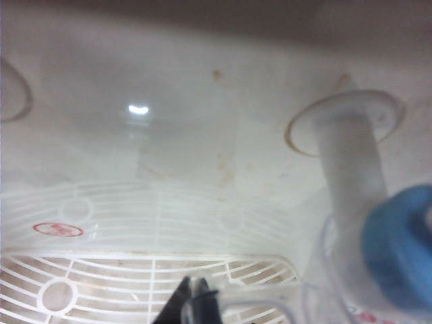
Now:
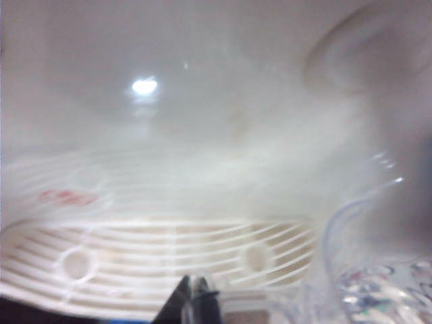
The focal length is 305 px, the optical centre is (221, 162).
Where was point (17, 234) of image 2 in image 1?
[0, 262]
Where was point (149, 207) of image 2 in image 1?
[133, 241]
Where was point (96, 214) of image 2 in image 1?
[81, 245]
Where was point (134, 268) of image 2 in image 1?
[113, 302]
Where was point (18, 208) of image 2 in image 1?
[5, 236]
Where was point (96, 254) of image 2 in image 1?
[76, 286]
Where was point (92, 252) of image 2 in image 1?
[72, 284]
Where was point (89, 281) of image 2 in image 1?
[67, 314]
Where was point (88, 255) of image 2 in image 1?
[68, 287]
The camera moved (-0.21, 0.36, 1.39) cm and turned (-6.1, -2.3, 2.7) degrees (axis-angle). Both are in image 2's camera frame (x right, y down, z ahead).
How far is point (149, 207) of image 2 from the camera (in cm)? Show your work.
In image 1: (133, 241)
Lens distortion: small
With the camera's turn undone = (133, 241) rotated by (6.1, 2.3, -2.7) degrees = (151, 210)
Parallax in y = 210 - 207 = 3 px, too small to triangulate
Depth ≈ 19.1 cm
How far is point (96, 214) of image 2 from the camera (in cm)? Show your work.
In image 1: (81, 245)
Lens distortion: small
With the camera's turn undone = (81, 245) rotated by (6.1, 2.3, -2.7) degrees = (102, 216)
Parallax in x = 102 - 96 = 6 px, too small to triangulate
Depth ≈ 19.6 cm
